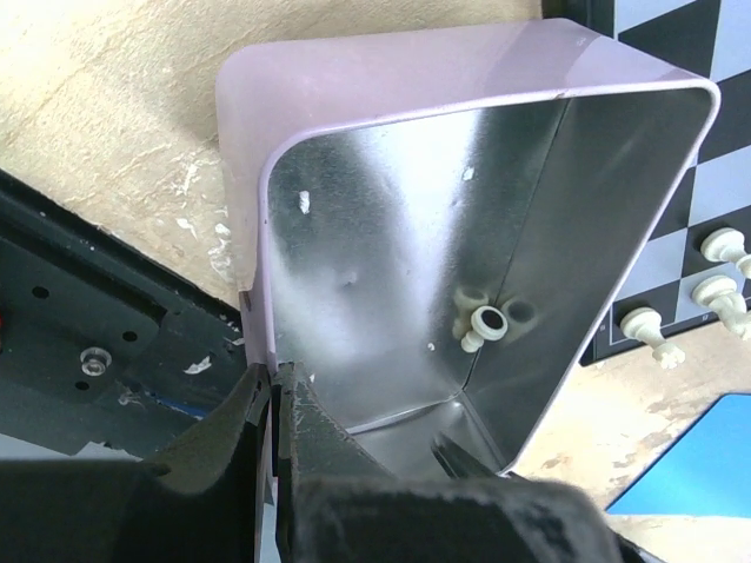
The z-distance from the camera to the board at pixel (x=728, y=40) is 6.4 inches.
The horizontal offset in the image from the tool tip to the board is 5.7 inches right.
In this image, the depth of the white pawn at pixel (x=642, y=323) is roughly 9.5 inches.
